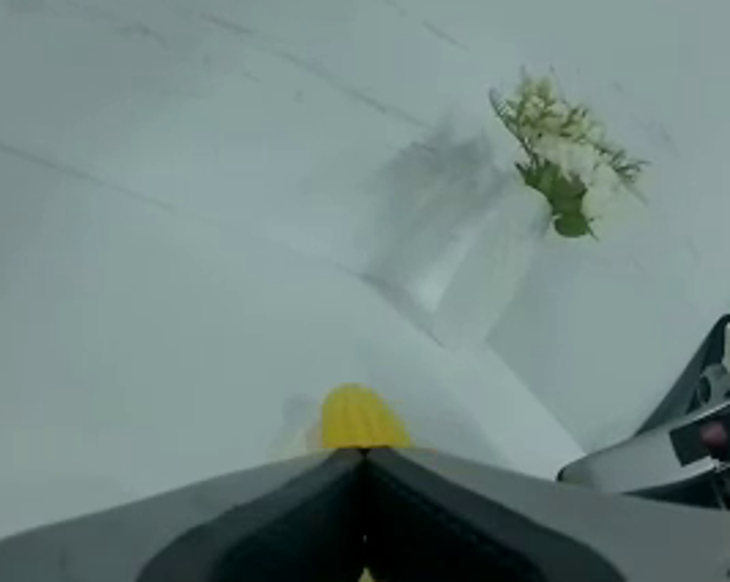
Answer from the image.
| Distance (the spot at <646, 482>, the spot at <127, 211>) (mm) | 475 |
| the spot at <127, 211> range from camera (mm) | 386 |
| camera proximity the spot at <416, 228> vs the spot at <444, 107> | spot at <444, 107> |
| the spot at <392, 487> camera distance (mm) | 95 |
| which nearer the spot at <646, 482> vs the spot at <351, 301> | spot at <646, 482> |
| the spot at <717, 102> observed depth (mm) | 634 |
